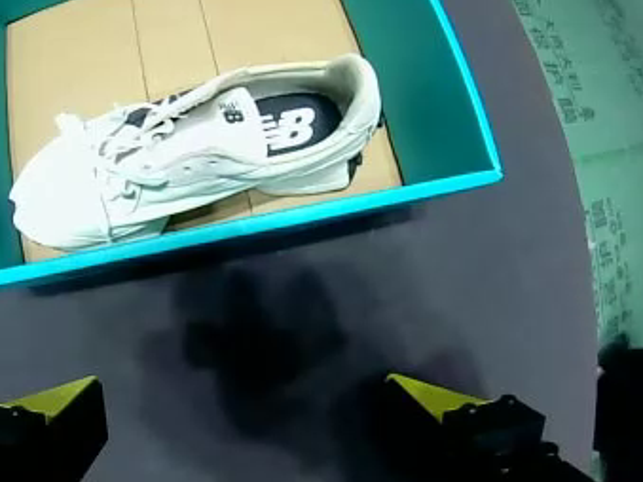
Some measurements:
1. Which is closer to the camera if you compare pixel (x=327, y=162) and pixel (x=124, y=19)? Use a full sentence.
When pixel (x=327, y=162) and pixel (x=124, y=19) are compared by distance to the camera, the closer is pixel (x=327, y=162).
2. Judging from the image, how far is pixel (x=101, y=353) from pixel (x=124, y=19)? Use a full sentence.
Taking depth into account, pixel (x=101, y=353) and pixel (x=124, y=19) are 12.5 inches apart.
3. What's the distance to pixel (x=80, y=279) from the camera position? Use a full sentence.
The distance between the lens and pixel (x=80, y=279) is 11.9 inches.
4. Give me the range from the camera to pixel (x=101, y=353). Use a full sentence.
As far as I can tell, pixel (x=101, y=353) is 11.9 inches from the camera.
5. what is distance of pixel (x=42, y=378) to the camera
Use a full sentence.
The estimated depth of pixel (x=42, y=378) from the camera is 11.3 inches.
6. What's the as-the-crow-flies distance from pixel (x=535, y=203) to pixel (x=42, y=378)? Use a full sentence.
The actual distance between pixel (x=535, y=203) and pixel (x=42, y=378) is close to 21.2 inches.
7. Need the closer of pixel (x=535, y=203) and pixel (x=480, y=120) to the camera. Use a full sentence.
From the camera's viewpoint, the closer of pixel (x=535, y=203) and pixel (x=480, y=120) is pixel (x=480, y=120).
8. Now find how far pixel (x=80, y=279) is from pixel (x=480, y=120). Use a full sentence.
Measured point to point, pixel (x=480, y=120) and pixel (x=80, y=279) are 13.2 inches apart.
